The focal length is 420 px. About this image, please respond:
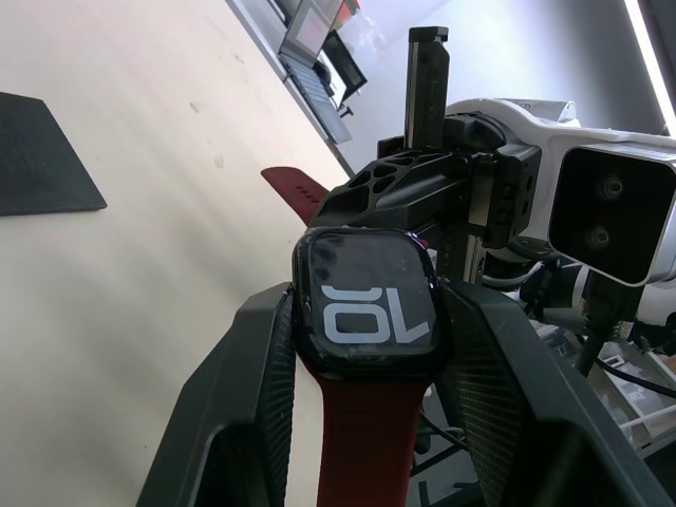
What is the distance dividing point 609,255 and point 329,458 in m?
0.102

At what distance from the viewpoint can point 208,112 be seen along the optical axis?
0.302 metres

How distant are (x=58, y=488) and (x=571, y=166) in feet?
0.568

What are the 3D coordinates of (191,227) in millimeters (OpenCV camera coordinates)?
(-73, -12, 212)

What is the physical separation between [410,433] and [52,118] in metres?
0.186

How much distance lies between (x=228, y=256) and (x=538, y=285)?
24.8 centimetres

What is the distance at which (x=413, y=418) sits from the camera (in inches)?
3.50

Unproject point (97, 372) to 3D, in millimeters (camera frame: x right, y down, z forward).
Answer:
(-75, 39, 132)

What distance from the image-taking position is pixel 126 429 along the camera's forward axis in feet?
0.420

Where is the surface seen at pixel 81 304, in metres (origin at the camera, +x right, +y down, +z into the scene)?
(-0.086, 0.018, 0.140)

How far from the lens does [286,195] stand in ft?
0.474

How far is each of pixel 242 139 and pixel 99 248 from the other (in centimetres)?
19.0

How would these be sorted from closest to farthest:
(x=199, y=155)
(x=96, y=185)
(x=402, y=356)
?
(x=402, y=356)
(x=96, y=185)
(x=199, y=155)

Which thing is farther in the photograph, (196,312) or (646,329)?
(646,329)

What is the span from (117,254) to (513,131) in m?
0.159

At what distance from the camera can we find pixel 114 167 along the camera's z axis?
189mm

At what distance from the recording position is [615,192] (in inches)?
4.79

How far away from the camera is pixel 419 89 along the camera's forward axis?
0.139 meters

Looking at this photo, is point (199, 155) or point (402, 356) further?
point (199, 155)

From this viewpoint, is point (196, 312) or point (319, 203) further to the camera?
point (196, 312)

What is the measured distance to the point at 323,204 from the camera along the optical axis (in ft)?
0.398

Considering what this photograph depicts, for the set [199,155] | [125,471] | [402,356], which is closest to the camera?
[402,356]

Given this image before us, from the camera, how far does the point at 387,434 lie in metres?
0.089
